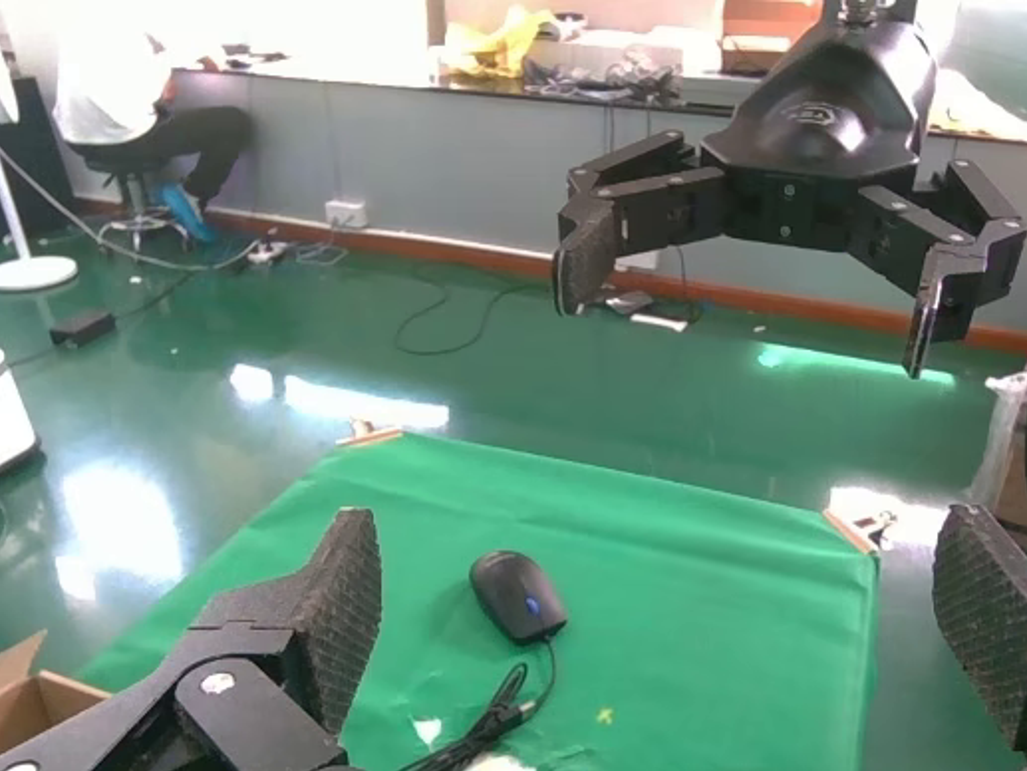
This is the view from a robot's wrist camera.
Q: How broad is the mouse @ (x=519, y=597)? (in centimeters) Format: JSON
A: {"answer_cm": 5.9}
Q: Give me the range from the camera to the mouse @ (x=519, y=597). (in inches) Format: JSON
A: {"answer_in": 28.4}
